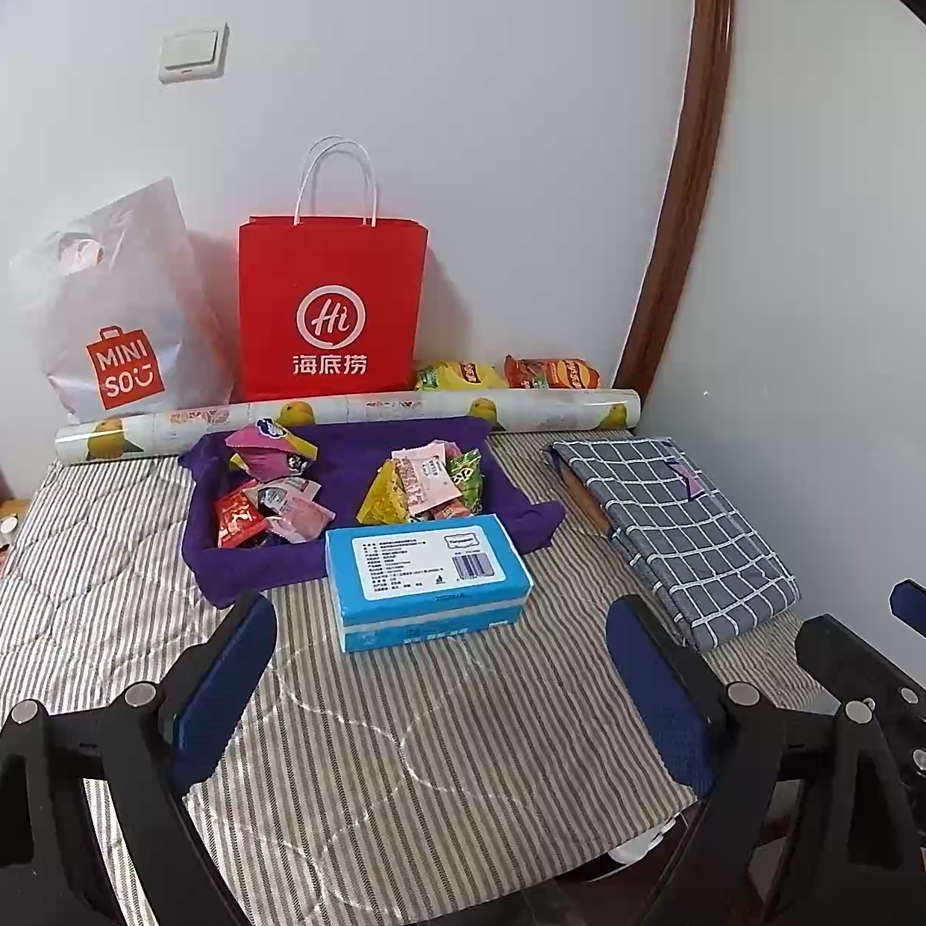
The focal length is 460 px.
width across the blue tissue box located at <413, 580> ... 10cm.
the blue tissue box located at <413, 580> camera depth ... 34cm.
straight-line distance the purple towel located at <351, 456> to the blue tissue box located at <413, 580> ... 25cm.
